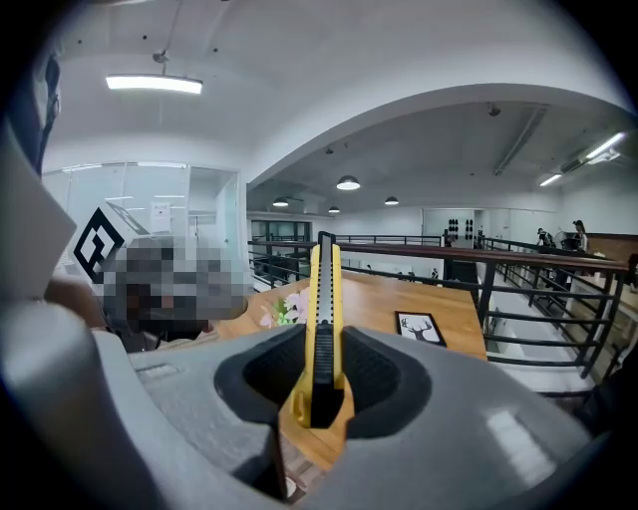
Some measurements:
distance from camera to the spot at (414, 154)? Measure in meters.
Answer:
I'd estimate 3.180 meters.
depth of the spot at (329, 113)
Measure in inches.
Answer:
Approximately 48.9 inches.
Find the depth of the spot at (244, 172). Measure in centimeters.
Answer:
Around 265.2 centimeters.
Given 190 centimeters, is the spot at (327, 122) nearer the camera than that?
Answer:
yes
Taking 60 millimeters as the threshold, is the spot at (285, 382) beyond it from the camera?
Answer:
yes
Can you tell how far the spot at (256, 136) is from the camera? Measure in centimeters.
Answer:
I'd say 241.1 centimeters.
